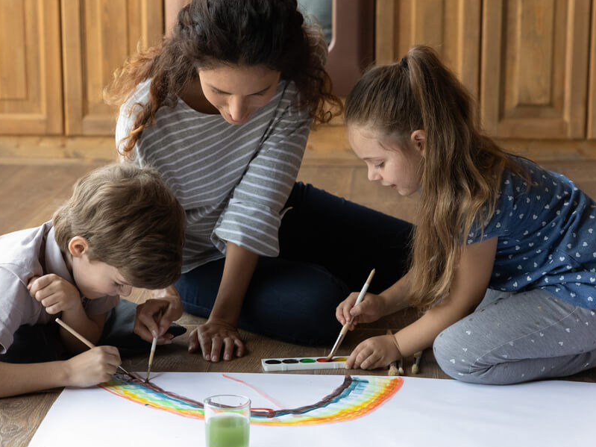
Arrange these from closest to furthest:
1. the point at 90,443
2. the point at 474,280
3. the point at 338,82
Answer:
the point at 90,443, the point at 474,280, the point at 338,82

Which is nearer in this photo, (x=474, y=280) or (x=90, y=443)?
(x=90, y=443)

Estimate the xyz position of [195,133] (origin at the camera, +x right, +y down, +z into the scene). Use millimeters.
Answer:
(-185, -161, 1784)

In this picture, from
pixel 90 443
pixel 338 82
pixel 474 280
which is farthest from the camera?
pixel 338 82

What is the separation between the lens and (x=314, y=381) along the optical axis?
61.1 inches

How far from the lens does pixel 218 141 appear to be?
1.80m

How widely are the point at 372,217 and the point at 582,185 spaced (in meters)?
1.22

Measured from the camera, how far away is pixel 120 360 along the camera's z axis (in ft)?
4.96

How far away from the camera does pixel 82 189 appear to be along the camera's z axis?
4.94 ft

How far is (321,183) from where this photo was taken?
3.06m

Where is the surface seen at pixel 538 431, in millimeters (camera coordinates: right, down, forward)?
(328, 284, 1382)

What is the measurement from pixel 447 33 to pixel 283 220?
1489 millimetres

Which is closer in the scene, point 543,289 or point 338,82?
point 543,289

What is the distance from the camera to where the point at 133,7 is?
10.6 feet

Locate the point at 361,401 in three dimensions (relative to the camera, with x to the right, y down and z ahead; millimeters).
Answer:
(93, 261, 1473)

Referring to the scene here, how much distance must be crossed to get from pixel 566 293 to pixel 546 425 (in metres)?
0.25

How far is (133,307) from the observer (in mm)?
1792

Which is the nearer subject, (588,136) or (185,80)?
(185,80)

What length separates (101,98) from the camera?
10.8 ft

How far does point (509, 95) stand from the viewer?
330cm

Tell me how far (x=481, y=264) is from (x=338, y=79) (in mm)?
1765

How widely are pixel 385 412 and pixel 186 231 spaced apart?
2.03 feet

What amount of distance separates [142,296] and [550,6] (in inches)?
72.8
